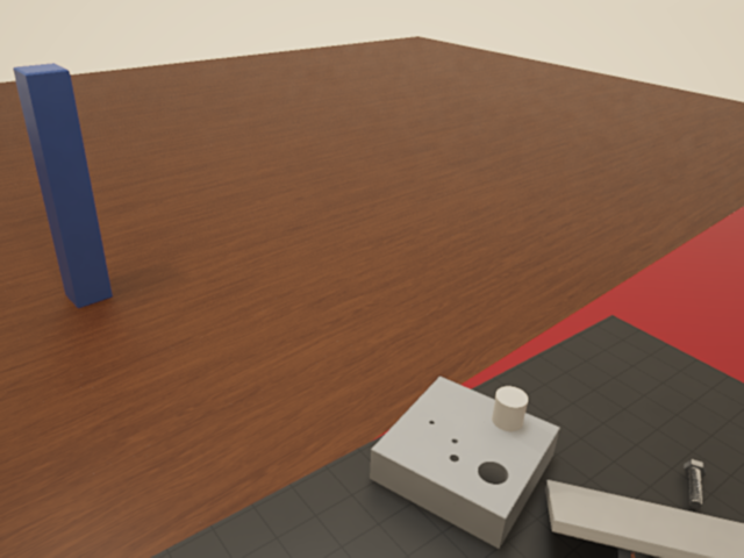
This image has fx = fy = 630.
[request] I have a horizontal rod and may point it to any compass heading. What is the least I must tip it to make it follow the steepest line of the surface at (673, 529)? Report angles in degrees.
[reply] ~28°.
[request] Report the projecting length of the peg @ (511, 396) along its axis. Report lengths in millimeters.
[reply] ~22 millimetres.
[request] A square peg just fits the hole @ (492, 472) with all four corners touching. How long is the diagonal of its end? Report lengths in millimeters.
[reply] ~20 millimetres.
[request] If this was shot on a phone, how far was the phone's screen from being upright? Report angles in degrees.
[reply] ~30°.
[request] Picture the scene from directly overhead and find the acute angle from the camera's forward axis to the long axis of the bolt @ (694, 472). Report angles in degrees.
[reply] ~22°.
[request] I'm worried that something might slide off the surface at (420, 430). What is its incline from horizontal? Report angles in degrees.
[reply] ~0°.
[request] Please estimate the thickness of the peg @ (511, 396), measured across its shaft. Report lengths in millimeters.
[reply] ~22 millimetres.
